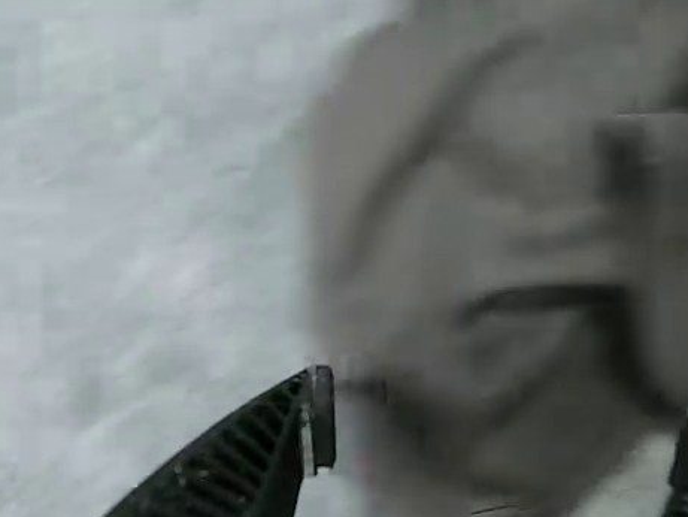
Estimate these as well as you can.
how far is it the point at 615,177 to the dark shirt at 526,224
2.5 centimetres

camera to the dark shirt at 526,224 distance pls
17.2 centimetres

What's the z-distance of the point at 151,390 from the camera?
18.5 centimetres

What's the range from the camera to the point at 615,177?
17.2 centimetres

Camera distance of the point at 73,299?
18.3 centimetres

